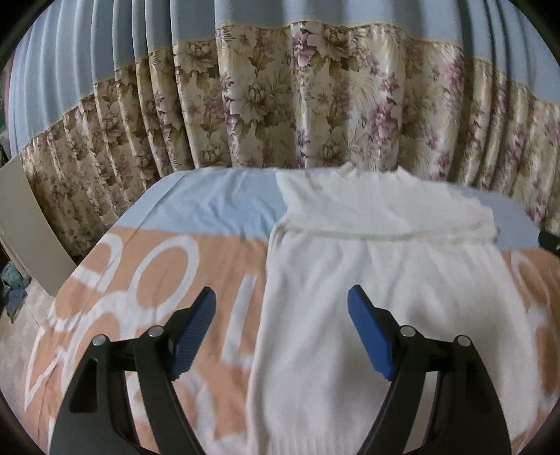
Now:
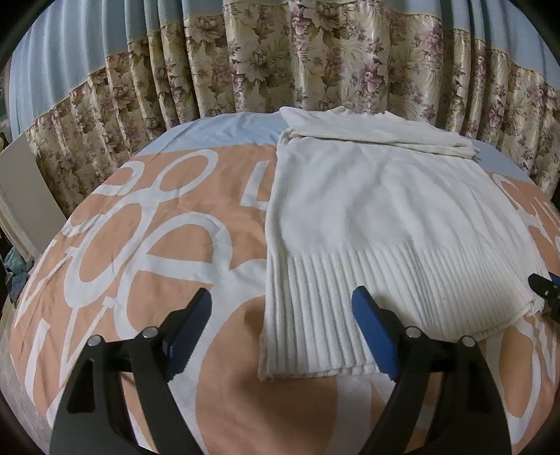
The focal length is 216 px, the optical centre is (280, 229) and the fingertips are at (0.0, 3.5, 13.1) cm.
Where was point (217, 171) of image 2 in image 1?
[197, 287]
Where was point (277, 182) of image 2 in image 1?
[263, 331]
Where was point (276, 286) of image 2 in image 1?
out of view
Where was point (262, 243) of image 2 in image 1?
[244, 416]
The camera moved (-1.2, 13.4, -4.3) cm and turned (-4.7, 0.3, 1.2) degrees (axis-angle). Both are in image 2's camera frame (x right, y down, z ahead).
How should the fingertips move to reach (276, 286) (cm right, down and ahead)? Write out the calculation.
Same point in image 1: out of view, so can't triangulate
Estimated depth ≈ 14.3 cm
Right of the camera = (x - centre x) · depth / focal length = (276 - 280) · 14.3 / 216 = -0.3 cm
Down from the camera = (y - centre y) · depth / focal length = (286 - 229) · 14.3 / 216 = 3.8 cm
Offset = (right, down, depth) - fingertips = (-0.3, 3.8, 14.3) - (0.0, 3.5, 13.1) = (-0.3, 0.3, 1.2) cm
Between the fingers? maybe
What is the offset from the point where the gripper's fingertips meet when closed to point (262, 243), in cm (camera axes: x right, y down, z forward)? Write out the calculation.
Same point in image 1: (244, 416)
Lens distortion: too large to triangulate
Estimated depth ≈ 18.3 cm
Right of the camera = (x - centre x) · depth / focal length = (262 - 280) · 18.3 / 216 = -1.5 cm
Down from the camera = (y - centre y) · depth / focal length = (243 - 229) · 18.3 / 216 = 1.2 cm
Offset = (right, down, depth) - fingertips = (-1.5, 1.2, 18.3) - (0.0, 3.5, 13.1) = (-1.5, -2.3, 5.2) cm
Between the fingers? no
